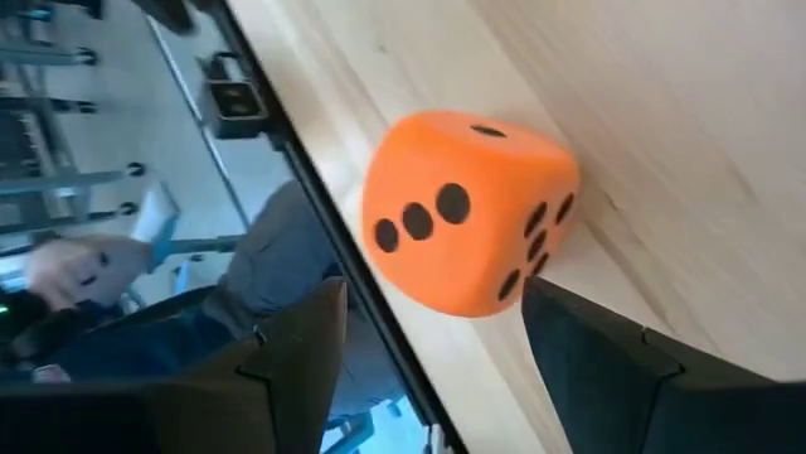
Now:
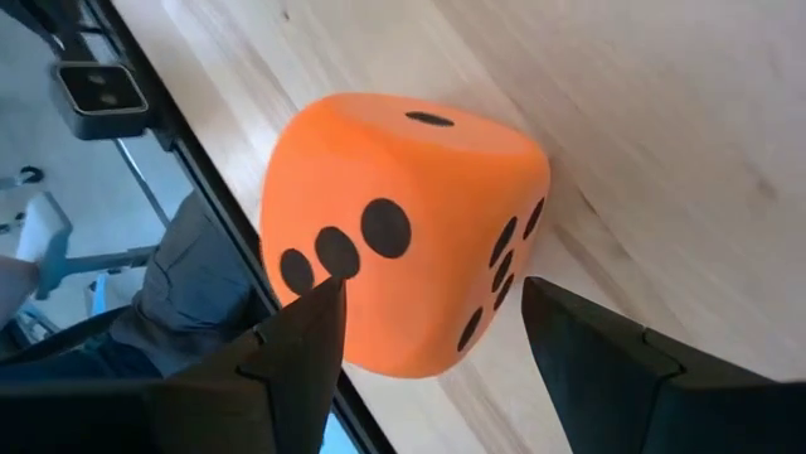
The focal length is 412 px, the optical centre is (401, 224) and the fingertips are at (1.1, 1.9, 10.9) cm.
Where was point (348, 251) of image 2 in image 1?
[424, 220]
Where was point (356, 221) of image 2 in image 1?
[432, 198]
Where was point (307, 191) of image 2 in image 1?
[399, 175]
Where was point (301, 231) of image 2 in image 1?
[392, 205]
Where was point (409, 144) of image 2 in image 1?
[473, 148]
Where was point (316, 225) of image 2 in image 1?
[404, 201]
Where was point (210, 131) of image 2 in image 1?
[311, 135]
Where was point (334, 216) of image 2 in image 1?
[417, 195]
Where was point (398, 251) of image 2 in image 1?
[461, 219]
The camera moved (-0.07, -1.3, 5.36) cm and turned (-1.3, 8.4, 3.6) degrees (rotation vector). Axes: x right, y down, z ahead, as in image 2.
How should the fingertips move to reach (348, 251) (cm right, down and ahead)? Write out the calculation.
Match in image 1: (424, 220)
Lens distortion: small
Corrected for the turn = (424, 220) rotated by (1.3, -8.4, -3.6) degrees = (363, 211)
Parallax in y = 211 - 251 = -40 px
Pixels from centre = 211 - 224 = -13 px
Depth = (focal length * move down - pixels from centre * move ahead) / parallax = (412 * (-1.3) - (-13) * 5.36) / (-40) = (-535.6 - (-69.68)) / (-40) = -465.92 / (-40) = 11.6 cm
Right of the camera = (x - centre x) * depth / focal length = (348 - 401) * 11.6 / 412 = -1.5 cm
Down from the camera = (y - centre y) * depth / focal length = (251 - 224) * 11.6 / 412 = 0.8 cm
From the fingertips = (right, down, depth) - fingertips = (-1.5, 0.8, 11.6) - (1.1, 1.9, 10.9) = (-2.6, -1.1, 0.7) cm
Between the fingers? maybe
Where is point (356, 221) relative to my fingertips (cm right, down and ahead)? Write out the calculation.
Match in image 1: (432, 198)
Lens distortion: small
Corrected for the turn = (432, 198) rotated by (1.3, -8.4, -3.6) degrees = (370, 189)
Parallax in y = 189 - 221 = -32 px
Pixels from centre = 189 - 224 = -35 px
Depth = (focal length * move down - pixels from centre * move ahead) / parallax = (412 * (-1.3) - (-35) * 5.36) / (-32) = (-535.6 - (-187.6)) / (-32) = -348 / (-32) = 10.9 cm
Right of the camera = (x - centre x) * depth / focal length = (356 - 401) * 10.9 / 412 = -1.2 cm
Down from the camera = (y - centre y) * depth / focal length = (221 - 224) * 10.9 / 412 = -0.1 cm
From the fingertips = (right, down, depth) - fingertips = (-1.2, -0.1, 10.9) - (1.1, 1.9, 10.9) = (-2.3, -2.0, 0.0) cm
Between the fingers? maybe
